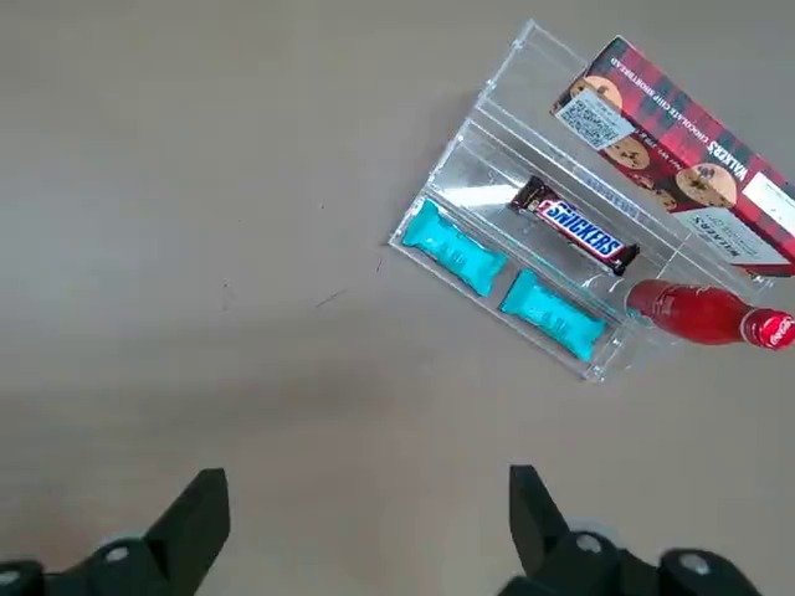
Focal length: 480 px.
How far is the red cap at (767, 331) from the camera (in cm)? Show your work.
Actual span ≈ 2.6 cm
Edges: (765, 346), (772, 311)
Span in the image = √((772 − 765)² + (346 − 311)²) = 36 px
Distance = focal length × actual span ÷ span in the image = 480 × 2.6 ÷ 36 = 34.7 cm
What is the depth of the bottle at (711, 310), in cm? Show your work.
Actual span ≈ 4.7 cm
Edges: (707, 344), (715, 289)
Span in the image = √((715 − 707)² + (344 − 289)²) = 56 px
Distance = focal length × actual span ÷ span in the image = 480 × 4.7 ÷ 56 = 40.3 cm
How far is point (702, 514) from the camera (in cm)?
62.4
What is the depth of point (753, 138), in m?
0.574
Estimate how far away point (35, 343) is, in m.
0.599
